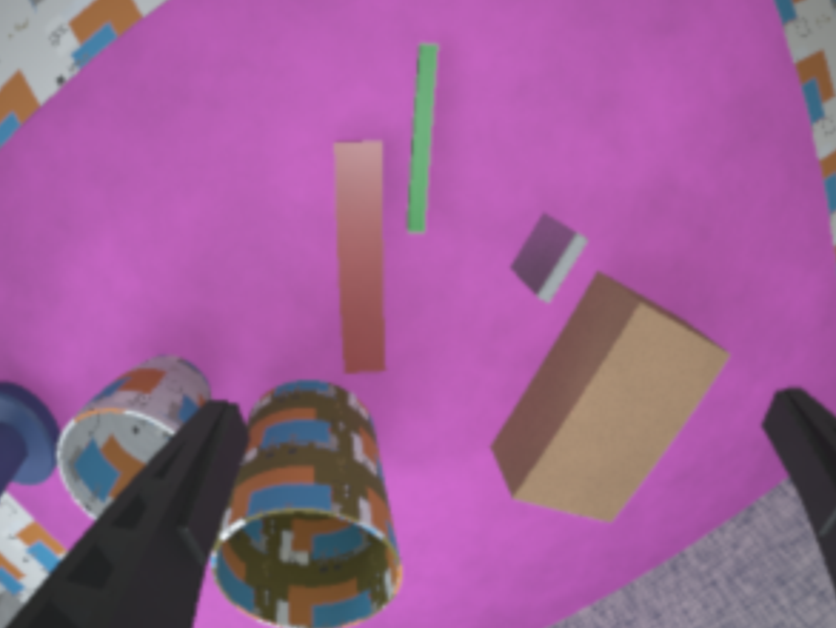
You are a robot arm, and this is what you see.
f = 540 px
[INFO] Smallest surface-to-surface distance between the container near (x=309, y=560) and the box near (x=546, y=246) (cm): 14
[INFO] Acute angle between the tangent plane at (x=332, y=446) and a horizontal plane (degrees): 88
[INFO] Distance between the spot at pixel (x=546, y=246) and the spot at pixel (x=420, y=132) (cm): 10
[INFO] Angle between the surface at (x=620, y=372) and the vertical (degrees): 89
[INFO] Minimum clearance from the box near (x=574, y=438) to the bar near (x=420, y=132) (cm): 13
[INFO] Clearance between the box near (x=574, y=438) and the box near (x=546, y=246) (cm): 5
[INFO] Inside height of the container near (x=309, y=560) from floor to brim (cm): 13
